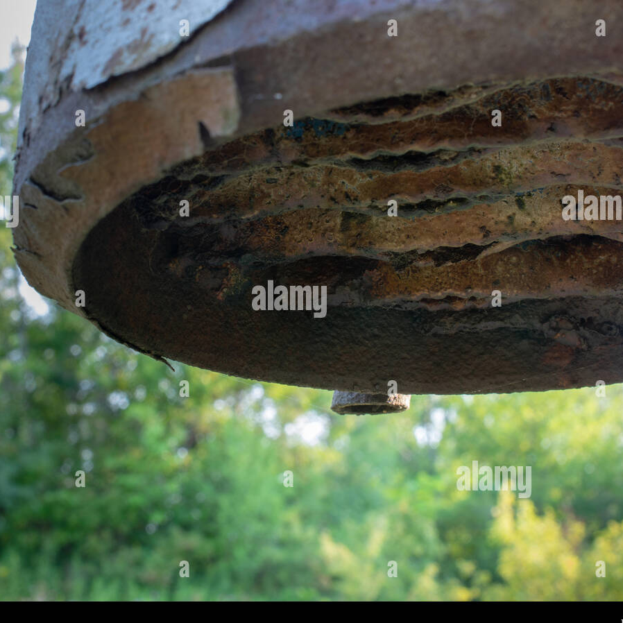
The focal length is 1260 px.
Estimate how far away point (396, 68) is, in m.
0.423
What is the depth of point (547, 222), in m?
0.564
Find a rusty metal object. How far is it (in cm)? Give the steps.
Pixel: (369, 402)
Edge pixels: (330, 404), (410, 402)
Size in pixels = √((410 − 330)² + (404 − 402)²) = 80 px
Real size ≈ 4.0 cm
Distance from the camera = focal length × real size / size in pixels = 1260 × 4.0 / 80 = 63.0 cm
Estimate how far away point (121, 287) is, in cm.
53.9
